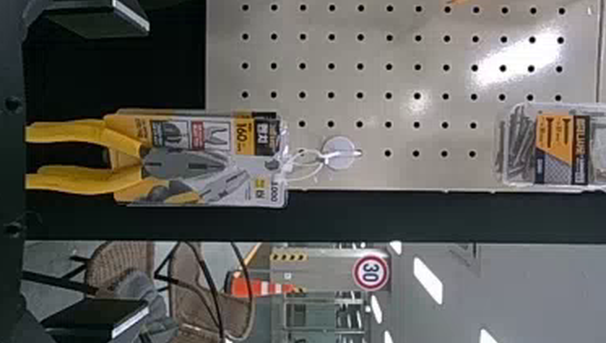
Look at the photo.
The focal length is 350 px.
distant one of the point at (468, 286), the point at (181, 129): point at (468, 286)
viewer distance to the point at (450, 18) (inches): 13.6
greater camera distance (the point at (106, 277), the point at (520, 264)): point at (520, 264)
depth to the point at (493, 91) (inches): 13.8
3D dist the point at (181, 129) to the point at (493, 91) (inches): 11.9
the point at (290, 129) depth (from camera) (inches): 14.3
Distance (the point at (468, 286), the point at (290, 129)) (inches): 140.8
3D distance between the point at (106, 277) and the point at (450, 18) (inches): 51.1
